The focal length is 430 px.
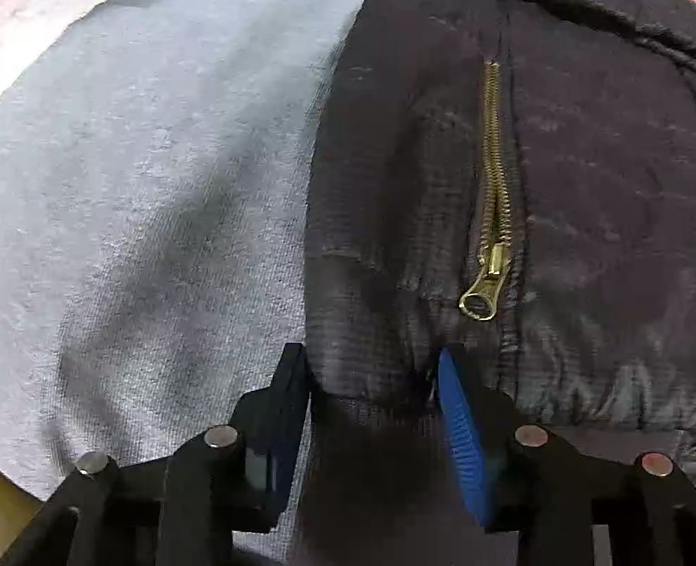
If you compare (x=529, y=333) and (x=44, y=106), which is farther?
(x=44, y=106)

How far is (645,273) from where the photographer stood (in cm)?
13.7

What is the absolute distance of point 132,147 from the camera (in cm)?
16.5

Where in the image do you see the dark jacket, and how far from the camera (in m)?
[617, 198], 0.154 m

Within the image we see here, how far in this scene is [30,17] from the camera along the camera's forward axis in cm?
23.3

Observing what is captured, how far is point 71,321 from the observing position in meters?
0.129

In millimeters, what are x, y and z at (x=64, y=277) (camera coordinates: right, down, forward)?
(-106, 1, 136)

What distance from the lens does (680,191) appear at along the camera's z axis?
16.3 cm

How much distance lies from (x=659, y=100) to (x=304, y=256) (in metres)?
0.240

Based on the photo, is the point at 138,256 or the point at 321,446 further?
the point at 138,256

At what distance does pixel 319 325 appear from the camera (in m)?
0.115

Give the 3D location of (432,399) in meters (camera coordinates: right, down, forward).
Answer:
(0.022, 0.032, 0.113)

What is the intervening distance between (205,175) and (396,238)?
3.12 inches

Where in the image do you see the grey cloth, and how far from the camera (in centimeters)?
[126,183], 15.6 centimeters

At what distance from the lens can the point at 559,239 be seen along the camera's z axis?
0.141 meters

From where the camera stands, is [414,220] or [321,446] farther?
[414,220]

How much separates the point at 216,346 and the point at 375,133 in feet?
0.297

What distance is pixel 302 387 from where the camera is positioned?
0.105 m

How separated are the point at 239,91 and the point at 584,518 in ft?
0.654
